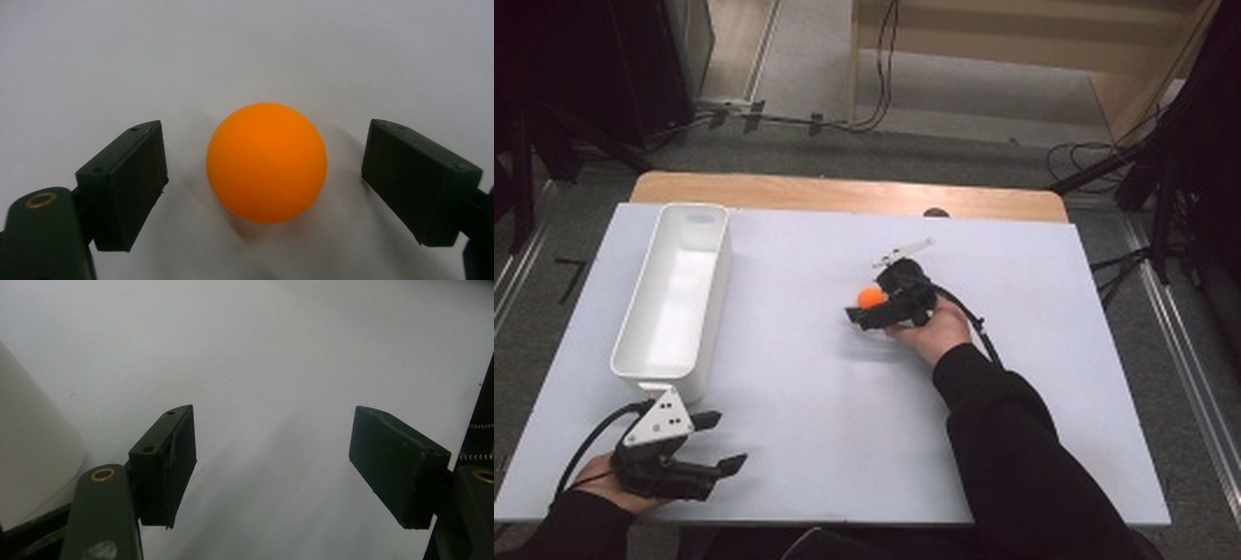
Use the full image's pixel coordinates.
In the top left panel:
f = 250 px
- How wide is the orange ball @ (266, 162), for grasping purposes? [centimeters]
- I'd estimate 3.9 centimeters.
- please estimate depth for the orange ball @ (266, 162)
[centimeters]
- I'd say 7.7 centimeters.
